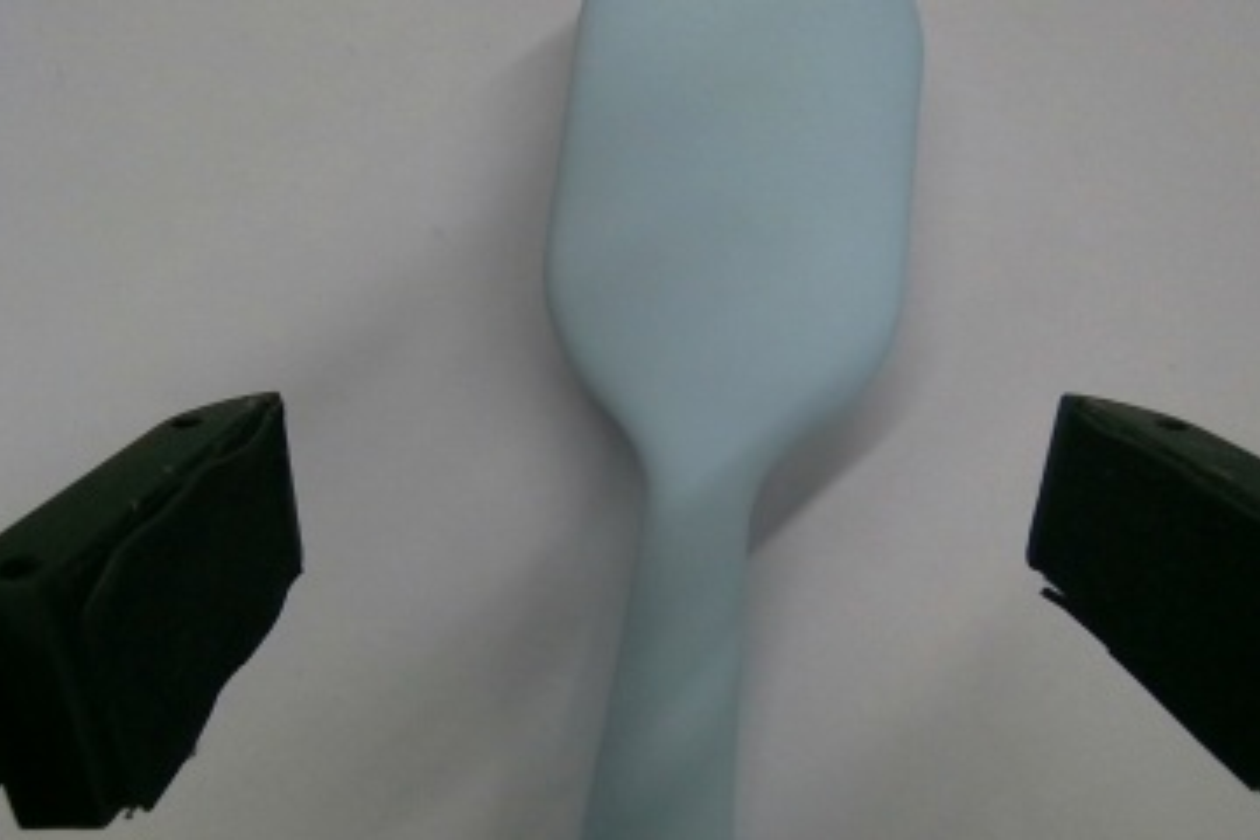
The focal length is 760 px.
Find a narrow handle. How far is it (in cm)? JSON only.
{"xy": [663, 764], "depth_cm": 13.6}
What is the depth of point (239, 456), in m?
0.077
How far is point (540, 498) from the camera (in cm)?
17.2
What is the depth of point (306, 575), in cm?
16.6
